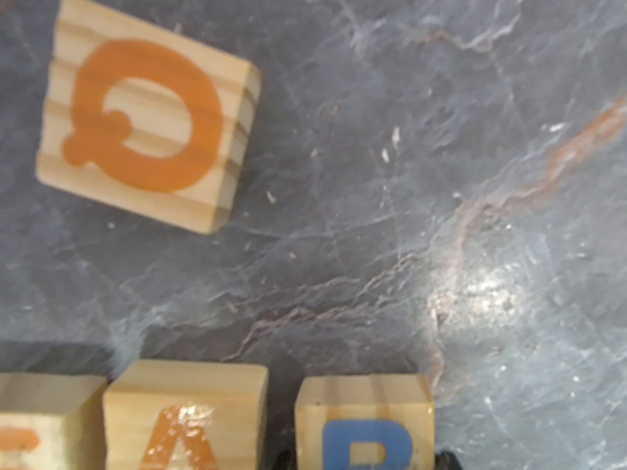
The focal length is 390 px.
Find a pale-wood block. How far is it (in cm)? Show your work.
Location: (185, 411)
Edge pixels: (106, 441), (262, 444)
Span in pixels = √((262 - 106)² + (444 - 441)²) = 156 px
Real span ≈ 3.1 cm
Depth = focal length · real span / span in pixels = 390 · 3.1 / 156 = 7.8 cm
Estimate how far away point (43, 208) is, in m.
0.081
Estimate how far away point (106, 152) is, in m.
0.067
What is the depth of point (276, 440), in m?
0.098
